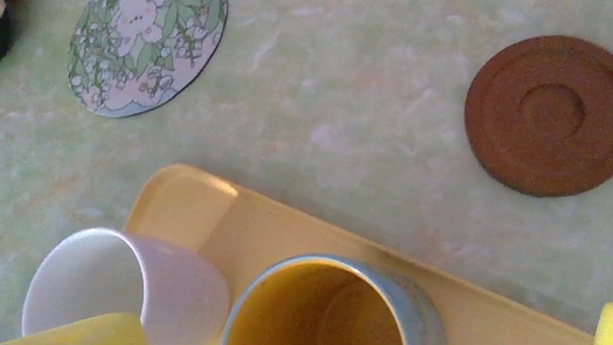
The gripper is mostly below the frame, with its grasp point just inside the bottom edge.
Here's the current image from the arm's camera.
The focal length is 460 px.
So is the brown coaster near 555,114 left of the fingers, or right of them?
right
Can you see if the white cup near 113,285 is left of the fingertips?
yes
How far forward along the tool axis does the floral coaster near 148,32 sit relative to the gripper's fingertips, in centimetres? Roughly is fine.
37cm
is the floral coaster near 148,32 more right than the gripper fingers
no
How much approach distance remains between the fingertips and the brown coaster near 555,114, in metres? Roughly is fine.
0.21m
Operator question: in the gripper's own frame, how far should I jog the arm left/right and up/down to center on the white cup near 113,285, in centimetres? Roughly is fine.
16cm to the left and 12cm down
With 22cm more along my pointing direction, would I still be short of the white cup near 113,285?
no
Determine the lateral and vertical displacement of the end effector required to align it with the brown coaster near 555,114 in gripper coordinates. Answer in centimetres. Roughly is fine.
12cm to the right and 3cm down
